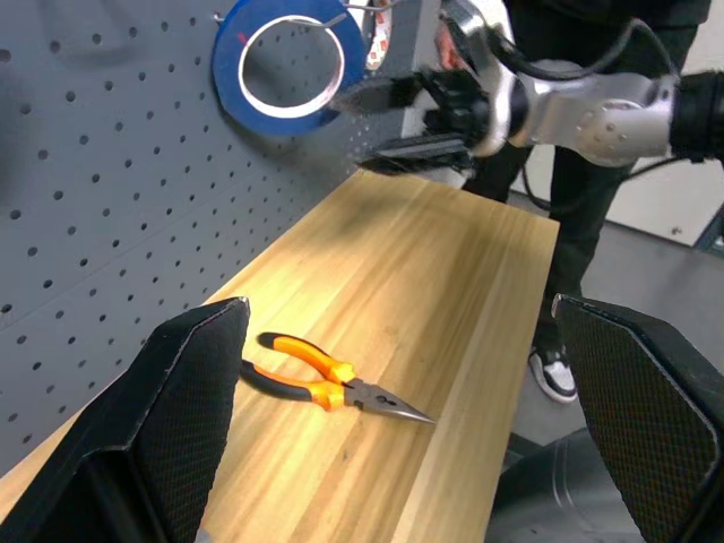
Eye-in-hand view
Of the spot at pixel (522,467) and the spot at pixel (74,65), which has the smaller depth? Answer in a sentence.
The spot at pixel (74,65) is nearer.
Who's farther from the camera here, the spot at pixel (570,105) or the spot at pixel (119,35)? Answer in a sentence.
The spot at pixel (570,105) is further.
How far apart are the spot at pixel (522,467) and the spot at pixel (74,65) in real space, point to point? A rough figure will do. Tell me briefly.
49 cm
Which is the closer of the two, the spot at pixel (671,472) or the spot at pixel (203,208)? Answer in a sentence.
The spot at pixel (671,472) sits closer.
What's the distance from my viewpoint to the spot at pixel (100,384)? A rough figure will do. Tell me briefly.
Somewhere near 32 cm.
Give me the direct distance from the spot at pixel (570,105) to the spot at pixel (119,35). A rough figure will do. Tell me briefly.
About 31 cm.
